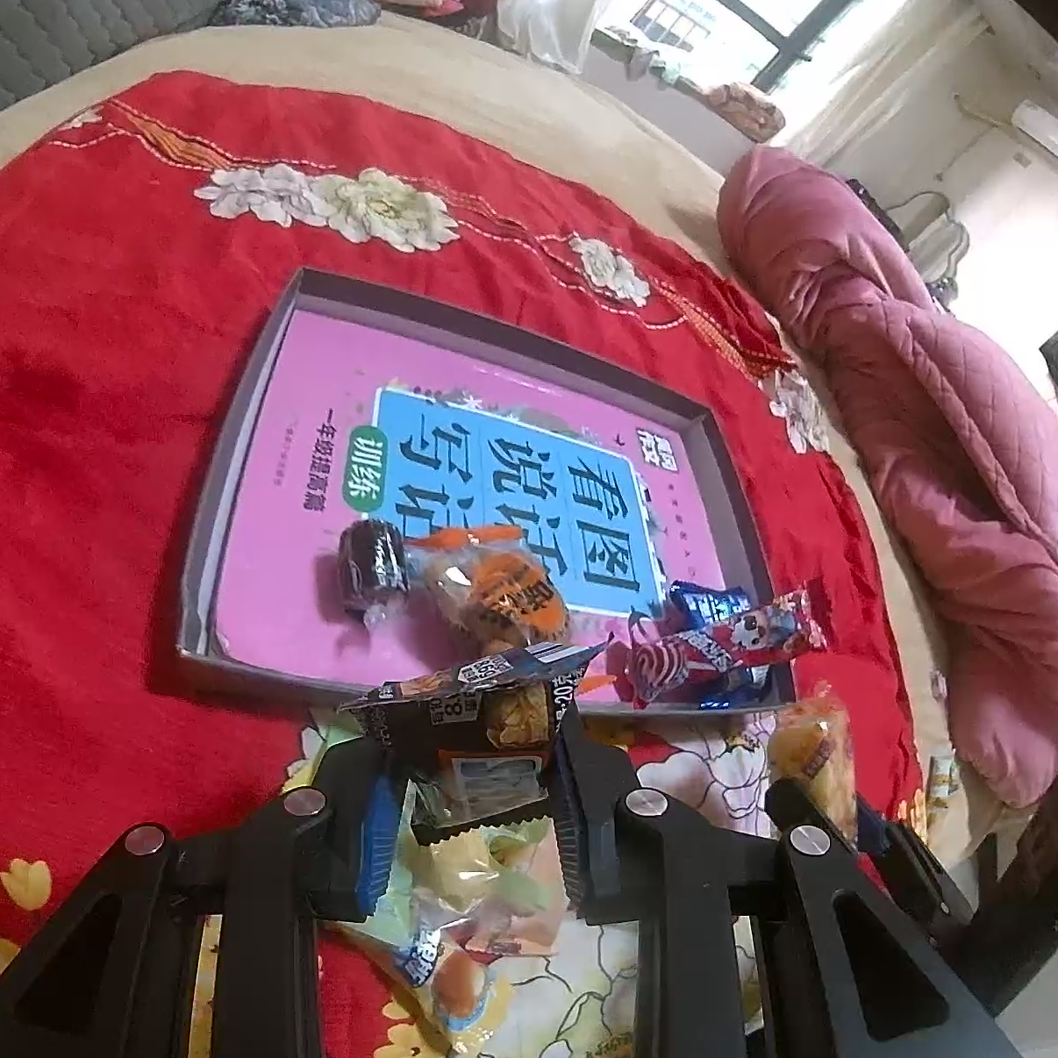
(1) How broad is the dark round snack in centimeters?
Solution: 2.5 cm
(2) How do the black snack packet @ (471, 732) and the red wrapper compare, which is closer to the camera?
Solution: The black snack packet is closer.
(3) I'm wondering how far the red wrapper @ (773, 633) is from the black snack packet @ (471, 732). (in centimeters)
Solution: 19.7 cm
